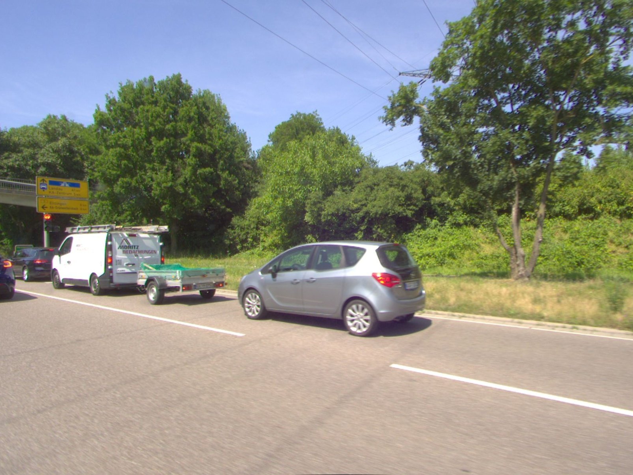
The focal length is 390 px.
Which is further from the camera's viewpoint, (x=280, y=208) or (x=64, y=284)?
(x=280, y=208)

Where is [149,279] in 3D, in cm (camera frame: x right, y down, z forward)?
(-450, 109, 1081)

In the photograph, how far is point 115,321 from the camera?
8100mm

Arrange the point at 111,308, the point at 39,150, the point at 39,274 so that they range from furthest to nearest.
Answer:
the point at 39,150, the point at 39,274, the point at 111,308

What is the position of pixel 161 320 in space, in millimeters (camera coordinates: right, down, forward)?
(-3163, 1635, 8150)

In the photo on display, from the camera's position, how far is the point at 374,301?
6371mm

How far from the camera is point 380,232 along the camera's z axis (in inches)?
820

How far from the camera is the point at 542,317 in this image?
24.8 ft

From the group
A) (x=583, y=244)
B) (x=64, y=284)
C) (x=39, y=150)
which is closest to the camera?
(x=64, y=284)

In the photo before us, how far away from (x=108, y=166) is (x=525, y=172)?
101ft

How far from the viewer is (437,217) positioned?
21.8m

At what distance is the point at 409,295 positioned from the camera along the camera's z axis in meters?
6.70

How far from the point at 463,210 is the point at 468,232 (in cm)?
146

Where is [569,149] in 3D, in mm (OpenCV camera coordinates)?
(6209, -2086, 9172)

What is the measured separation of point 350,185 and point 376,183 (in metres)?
2.74

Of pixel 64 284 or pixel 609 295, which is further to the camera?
pixel 64 284

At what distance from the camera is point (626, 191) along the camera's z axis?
17.0m

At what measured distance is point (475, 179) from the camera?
10.3 meters

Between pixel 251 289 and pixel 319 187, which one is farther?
pixel 319 187

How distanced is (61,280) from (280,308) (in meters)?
10.5

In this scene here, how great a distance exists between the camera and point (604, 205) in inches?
689

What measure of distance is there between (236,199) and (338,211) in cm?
1256

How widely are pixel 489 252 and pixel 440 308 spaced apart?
967 cm
